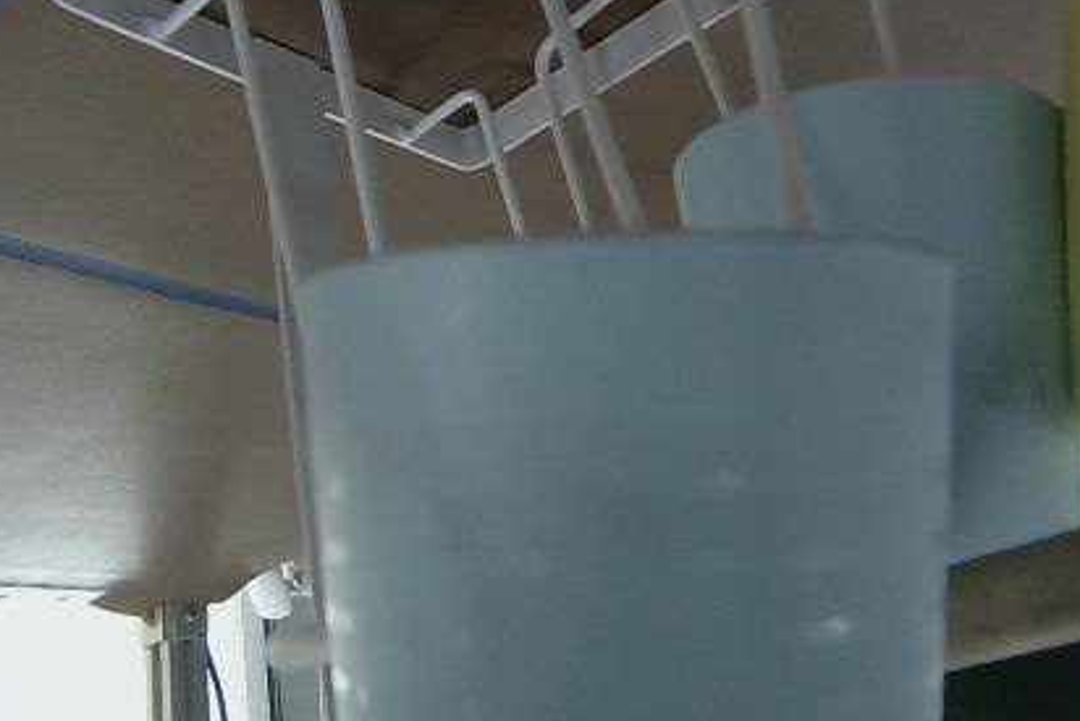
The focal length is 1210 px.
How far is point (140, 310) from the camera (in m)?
0.420
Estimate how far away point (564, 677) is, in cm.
10.1
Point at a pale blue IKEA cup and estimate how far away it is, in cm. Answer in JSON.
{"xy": [625, 470], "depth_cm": 10.0}
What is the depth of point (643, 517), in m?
0.100
